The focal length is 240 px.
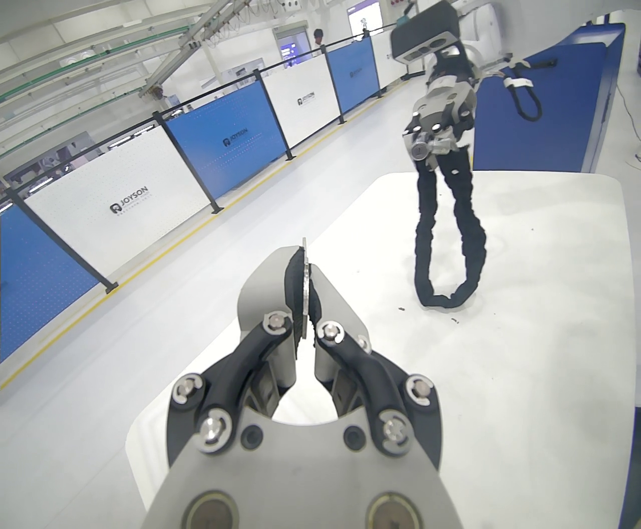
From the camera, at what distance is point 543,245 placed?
1.334 ft

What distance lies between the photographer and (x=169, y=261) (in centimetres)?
244.6

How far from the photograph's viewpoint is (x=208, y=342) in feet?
4.635

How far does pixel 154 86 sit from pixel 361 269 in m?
5.949

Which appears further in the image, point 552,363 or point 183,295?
point 183,295

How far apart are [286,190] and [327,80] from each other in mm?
2419

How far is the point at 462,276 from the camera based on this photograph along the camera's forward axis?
42.4cm

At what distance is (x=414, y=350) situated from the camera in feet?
1.171

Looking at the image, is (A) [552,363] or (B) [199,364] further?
(B) [199,364]

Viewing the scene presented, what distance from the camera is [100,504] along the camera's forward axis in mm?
900

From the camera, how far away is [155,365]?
1410 millimetres

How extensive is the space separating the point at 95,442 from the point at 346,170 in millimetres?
2931

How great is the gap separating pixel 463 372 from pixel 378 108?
16.499 feet

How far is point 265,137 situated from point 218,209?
123.5cm

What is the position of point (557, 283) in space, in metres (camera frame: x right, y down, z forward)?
(0.393, 0.024, 0.349)

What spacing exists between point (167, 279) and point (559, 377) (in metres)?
2.469

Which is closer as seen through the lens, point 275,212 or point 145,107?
point 275,212

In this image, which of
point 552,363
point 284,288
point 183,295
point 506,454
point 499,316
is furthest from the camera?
point 183,295

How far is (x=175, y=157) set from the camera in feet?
8.237

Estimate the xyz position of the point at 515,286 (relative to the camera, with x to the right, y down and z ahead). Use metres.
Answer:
(0.339, 0.029, 0.372)

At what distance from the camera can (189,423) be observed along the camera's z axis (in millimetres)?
64

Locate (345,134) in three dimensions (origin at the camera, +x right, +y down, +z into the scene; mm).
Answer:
(620, -2120, 3743)

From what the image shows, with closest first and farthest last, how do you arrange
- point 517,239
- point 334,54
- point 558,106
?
1. point 517,239
2. point 558,106
3. point 334,54
